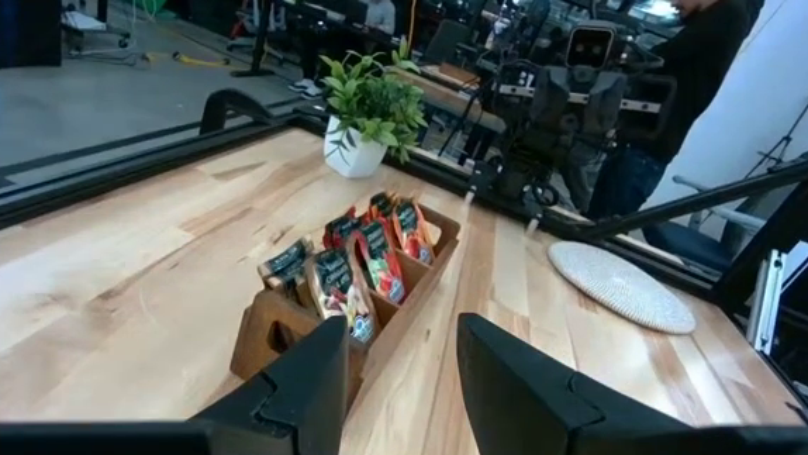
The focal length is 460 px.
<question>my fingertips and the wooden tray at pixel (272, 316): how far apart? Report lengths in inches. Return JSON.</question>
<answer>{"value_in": 6.0}</answer>
